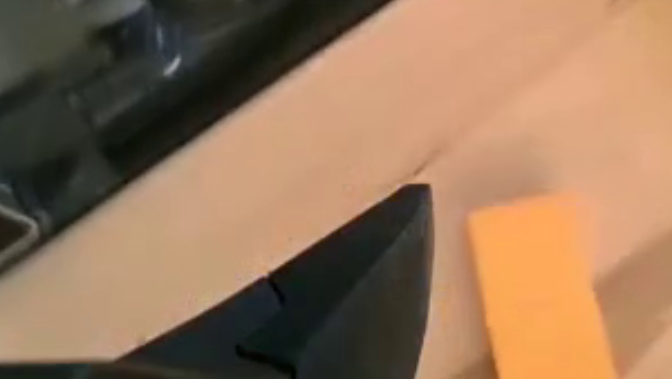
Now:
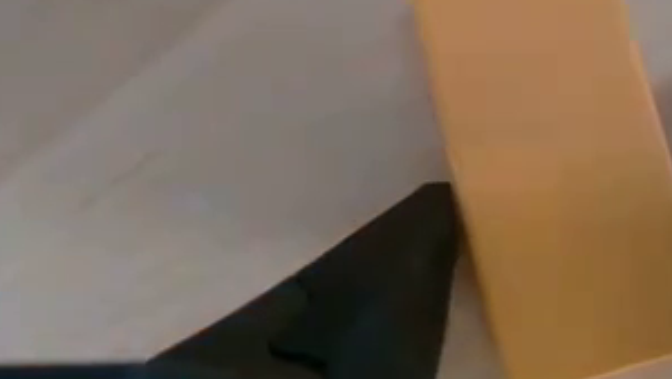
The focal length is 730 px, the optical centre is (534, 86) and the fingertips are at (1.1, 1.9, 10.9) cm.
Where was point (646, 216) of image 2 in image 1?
[589, 349]
